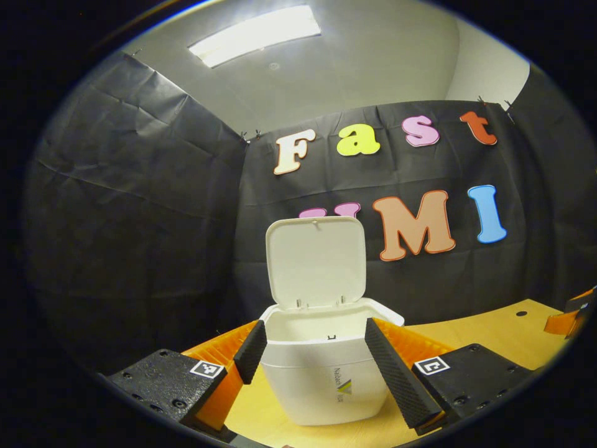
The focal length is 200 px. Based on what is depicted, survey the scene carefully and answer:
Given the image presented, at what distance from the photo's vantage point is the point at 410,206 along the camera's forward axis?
2.269ft

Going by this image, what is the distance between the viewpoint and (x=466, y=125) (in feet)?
1.991

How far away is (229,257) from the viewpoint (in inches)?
40.93

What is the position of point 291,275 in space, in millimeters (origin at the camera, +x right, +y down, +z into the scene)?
(-13, 108, 349)

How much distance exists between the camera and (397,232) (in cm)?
69.4

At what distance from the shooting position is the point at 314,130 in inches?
40.82

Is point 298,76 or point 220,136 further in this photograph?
point 298,76

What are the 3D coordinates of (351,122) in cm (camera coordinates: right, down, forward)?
(28.3, -65.3, 94.2)

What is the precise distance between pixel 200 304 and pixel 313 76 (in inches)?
91.39

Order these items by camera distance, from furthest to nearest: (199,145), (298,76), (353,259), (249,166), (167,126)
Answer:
(298,76) > (249,166) > (199,145) > (167,126) > (353,259)

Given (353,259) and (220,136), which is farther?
(220,136)

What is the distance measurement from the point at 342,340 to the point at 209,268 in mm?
833

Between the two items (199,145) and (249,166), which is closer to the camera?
(199,145)

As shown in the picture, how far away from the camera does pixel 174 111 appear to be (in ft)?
2.002

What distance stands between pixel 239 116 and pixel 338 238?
2391 mm

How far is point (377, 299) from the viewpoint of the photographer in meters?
0.676

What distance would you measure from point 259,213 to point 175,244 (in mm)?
490

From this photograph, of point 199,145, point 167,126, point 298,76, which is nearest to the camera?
point 167,126

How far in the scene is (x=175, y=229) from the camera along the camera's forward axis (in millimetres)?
692

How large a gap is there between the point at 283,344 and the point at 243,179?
3.759 feet

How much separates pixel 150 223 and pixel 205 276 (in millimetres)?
402

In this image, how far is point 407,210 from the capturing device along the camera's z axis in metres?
0.694

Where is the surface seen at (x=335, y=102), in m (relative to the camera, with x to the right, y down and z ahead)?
(0.366, -1.491, 1.726)
